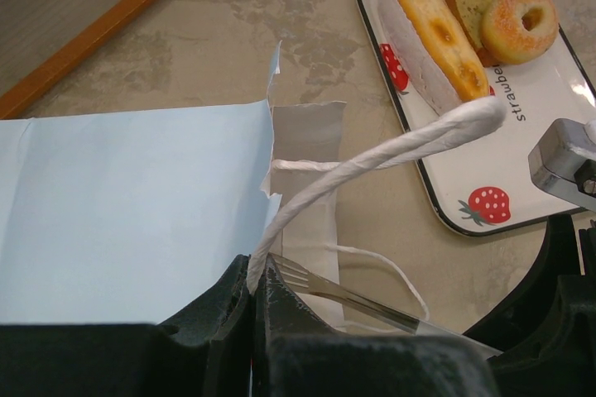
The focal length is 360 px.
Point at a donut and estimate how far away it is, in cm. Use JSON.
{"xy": [519, 21], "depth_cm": 40.2}
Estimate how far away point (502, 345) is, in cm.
23.6
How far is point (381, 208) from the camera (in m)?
0.379
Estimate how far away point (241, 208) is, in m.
0.328
